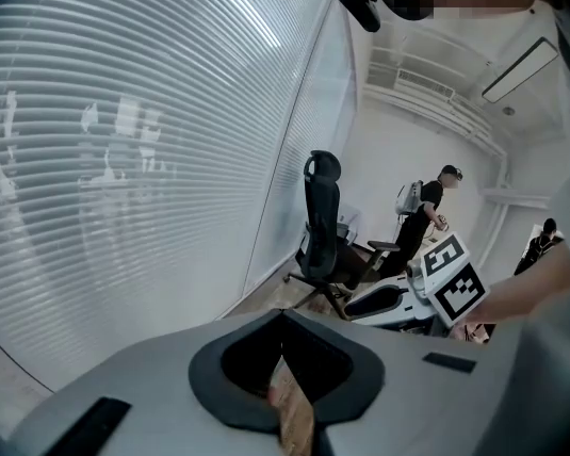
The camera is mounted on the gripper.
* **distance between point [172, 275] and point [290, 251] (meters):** 1.45
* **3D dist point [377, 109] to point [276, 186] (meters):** 3.00
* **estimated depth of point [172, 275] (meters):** 0.47
